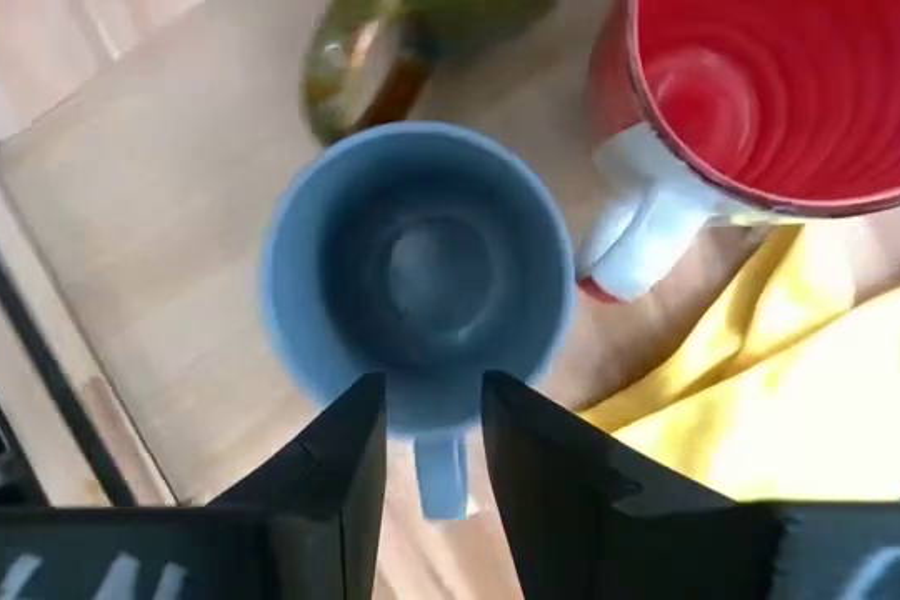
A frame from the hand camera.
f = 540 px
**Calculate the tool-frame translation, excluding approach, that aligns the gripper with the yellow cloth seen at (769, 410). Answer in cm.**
Shift 21.9 cm right and 12.2 cm down.

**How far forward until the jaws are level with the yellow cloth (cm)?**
18.4 cm ahead.

